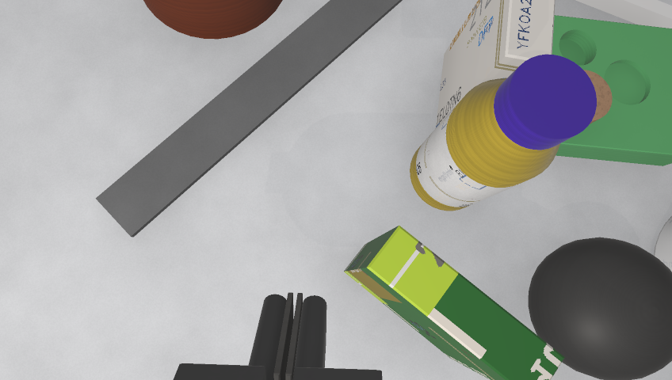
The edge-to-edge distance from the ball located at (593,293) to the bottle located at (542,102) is 4 centimeters.
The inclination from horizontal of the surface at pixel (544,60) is 0 degrees.
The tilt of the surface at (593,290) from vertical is 53 degrees.
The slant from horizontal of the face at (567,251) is 81 degrees.
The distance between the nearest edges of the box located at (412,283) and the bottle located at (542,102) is 4 centimeters.
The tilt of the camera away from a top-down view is 12 degrees.
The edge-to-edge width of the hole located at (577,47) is 2 centimeters.
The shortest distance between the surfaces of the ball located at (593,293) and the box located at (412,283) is 2 centimeters.
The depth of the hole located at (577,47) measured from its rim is 1 centimeter.
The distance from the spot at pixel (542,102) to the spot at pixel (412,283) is 7 centimeters.
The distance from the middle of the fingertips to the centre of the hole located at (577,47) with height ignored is 21 centimeters.
